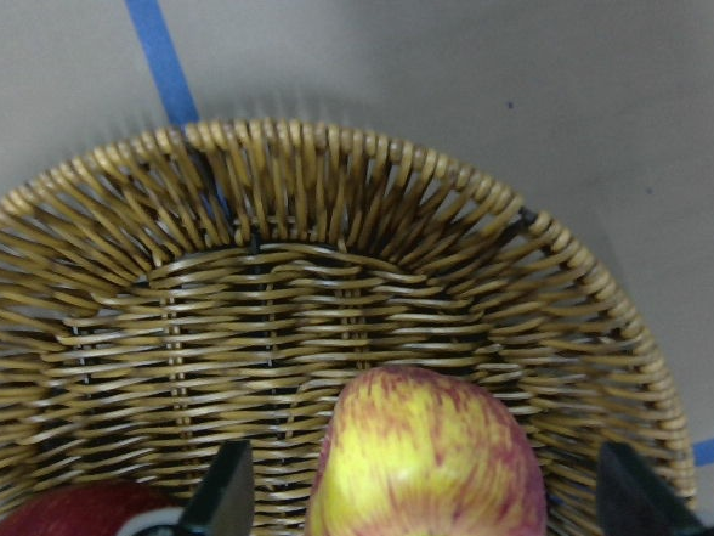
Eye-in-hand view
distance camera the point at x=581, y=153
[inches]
It's about 7.3 inches away.
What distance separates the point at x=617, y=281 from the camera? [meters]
It's roughly 0.192 meters from the lens.
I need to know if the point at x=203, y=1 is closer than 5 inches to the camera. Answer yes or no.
No.
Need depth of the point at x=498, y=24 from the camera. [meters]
The point at x=498, y=24 sits about 0.178 meters away.
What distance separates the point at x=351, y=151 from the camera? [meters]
Maybe 0.145 meters.
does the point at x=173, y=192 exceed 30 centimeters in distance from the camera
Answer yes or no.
No.
